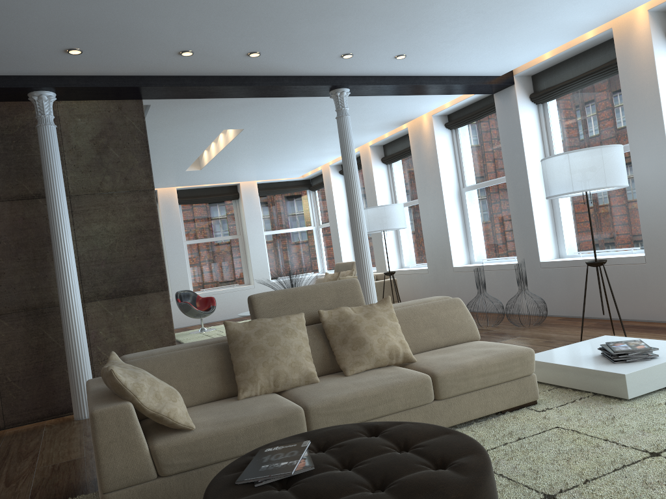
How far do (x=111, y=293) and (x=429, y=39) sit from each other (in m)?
3.84

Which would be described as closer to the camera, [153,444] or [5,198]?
[153,444]

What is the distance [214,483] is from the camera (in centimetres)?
213

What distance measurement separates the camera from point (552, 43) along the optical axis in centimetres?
604

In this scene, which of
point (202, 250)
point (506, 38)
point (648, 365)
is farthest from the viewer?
point (202, 250)

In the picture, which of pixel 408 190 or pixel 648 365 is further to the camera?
pixel 408 190

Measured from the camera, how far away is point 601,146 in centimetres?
492

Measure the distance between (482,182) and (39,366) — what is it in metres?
6.18

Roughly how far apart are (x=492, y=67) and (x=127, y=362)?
5272mm

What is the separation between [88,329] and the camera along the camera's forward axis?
5.38m

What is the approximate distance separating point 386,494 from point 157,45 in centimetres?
406

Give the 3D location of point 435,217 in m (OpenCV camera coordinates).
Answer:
(1.60, -0.50, 9.00)

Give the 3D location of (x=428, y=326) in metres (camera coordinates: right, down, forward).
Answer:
(0.65, 0.53, 3.96)

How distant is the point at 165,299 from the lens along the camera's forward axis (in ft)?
18.6

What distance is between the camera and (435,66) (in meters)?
6.29

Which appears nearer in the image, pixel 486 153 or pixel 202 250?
pixel 486 153

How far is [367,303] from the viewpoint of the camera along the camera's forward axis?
20.5 feet

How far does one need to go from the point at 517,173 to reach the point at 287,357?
4.95 meters

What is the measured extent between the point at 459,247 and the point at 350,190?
3.13 m

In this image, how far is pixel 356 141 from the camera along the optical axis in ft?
32.9

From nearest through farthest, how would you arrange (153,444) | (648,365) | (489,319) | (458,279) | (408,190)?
(153,444)
(648,365)
(489,319)
(458,279)
(408,190)

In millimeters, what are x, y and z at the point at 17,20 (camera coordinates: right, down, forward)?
(-2142, -1555, 3912)

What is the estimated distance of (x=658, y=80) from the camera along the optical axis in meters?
5.45
